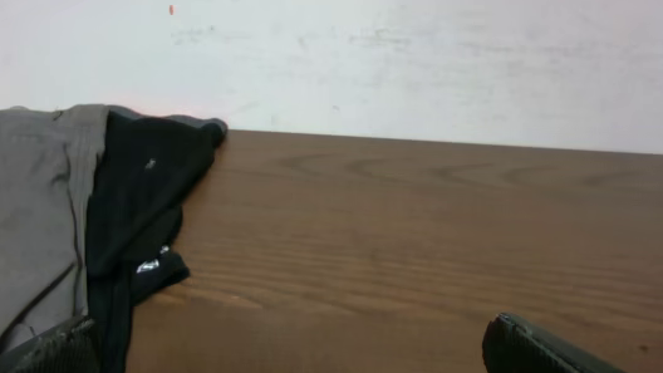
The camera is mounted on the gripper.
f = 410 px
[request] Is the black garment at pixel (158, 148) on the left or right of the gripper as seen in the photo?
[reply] left
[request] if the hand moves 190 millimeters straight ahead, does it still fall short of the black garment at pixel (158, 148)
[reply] Yes
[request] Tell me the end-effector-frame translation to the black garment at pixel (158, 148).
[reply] Left: 163 millimeters, then down: 98 millimeters, then forward: 392 millimeters
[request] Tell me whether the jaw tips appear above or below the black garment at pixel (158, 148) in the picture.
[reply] Below
